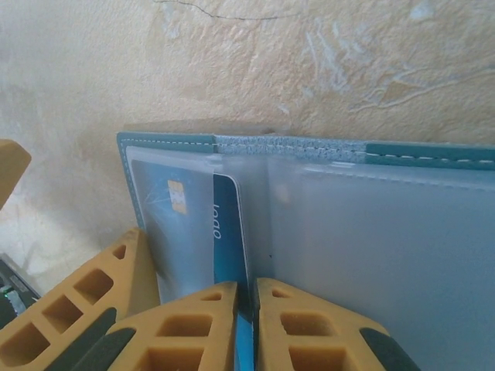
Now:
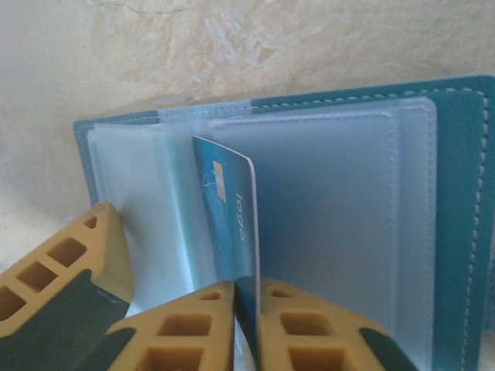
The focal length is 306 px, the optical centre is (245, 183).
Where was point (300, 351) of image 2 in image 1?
on the gripper
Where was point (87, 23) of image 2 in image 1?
[144, 23]
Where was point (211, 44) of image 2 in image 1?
[312, 67]
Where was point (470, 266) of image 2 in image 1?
out of view
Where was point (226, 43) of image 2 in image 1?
[335, 69]
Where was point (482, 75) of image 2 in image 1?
out of view
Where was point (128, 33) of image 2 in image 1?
[194, 40]
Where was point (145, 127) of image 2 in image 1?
[209, 161]
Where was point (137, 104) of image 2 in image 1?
[198, 126]
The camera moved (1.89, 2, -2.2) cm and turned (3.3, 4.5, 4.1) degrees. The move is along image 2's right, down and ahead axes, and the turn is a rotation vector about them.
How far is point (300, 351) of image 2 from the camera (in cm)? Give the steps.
In image 1: it moves with the camera, so can't triangulate
Estimated depth ≈ 5.9 cm
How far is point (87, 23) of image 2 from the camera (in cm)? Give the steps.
In image 1: (144, 23)
Lens distortion: small
Without the rotation = (144, 23) rotated by (-3.3, -4.5, -4.1) degrees = (109, 49)
Disparity in y = 49 − 23 = 26 px
Pixels from centre = 49 − 183 = -134 px
Depth = (focal length × move down − pixels from centre × move ahead) ÷ disparity = (306 × 2 − (-134) × (-2.2)) ÷ 26 = (612 − 294.8) ÷ 26 = 317.2 ÷ 26 = 12.2 cm
